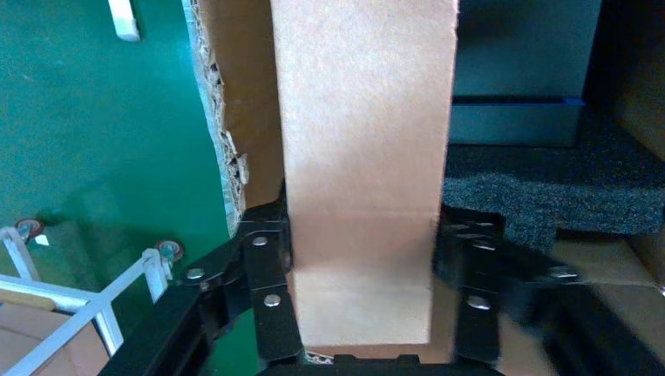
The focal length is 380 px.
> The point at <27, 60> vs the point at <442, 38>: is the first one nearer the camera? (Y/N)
N
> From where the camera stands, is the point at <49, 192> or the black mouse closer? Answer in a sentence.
I can't spot any black mouse.
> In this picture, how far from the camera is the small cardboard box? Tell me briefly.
123 millimetres from the camera.
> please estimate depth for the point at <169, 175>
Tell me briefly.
Close to 1516 millimetres.
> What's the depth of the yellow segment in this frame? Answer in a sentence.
I can't tell, because I don't see any yellow segment.
